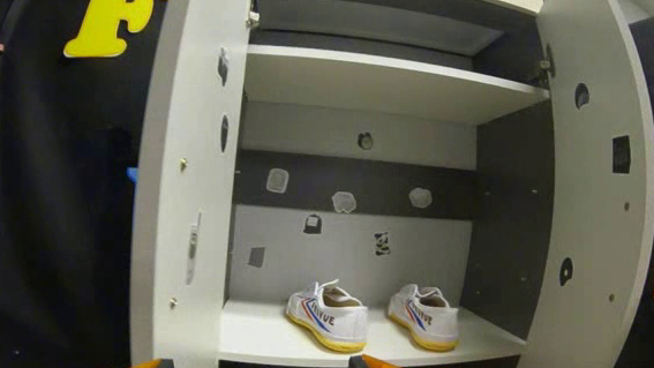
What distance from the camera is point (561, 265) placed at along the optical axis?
0.436 m

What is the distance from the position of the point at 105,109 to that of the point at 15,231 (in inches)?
16.72

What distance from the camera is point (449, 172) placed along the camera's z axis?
729 mm

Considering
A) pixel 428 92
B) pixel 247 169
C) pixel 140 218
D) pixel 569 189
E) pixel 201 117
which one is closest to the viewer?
pixel 140 218

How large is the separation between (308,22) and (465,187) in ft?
1.604

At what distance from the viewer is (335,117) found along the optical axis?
2.292 ft

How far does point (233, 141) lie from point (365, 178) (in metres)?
0.355

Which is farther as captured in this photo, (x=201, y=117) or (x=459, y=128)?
(x=459, y=128)

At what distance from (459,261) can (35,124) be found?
3.451 feet

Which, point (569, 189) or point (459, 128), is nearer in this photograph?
point (569, 189)

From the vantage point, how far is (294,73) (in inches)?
21.12

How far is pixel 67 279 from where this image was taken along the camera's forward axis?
2.289 feet

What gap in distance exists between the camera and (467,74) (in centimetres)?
51.0

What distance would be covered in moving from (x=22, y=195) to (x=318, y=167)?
71.6 cm

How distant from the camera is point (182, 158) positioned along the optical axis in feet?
0.697

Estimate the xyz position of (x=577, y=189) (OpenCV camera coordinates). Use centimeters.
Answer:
(35.5, 0.7, 43.0)

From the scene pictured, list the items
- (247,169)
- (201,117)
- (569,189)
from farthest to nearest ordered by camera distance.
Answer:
(247,169) > (569,189) > (201,117)

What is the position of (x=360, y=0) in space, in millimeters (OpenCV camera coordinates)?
(72, -359, 568)

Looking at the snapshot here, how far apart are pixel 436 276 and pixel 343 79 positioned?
18.62 inches

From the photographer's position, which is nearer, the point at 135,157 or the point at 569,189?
the point at 569,189

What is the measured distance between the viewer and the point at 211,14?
243 millimetres

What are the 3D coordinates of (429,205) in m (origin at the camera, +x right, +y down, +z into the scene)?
(0.207, 0.048, 0.719)

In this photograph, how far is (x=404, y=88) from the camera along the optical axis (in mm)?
572
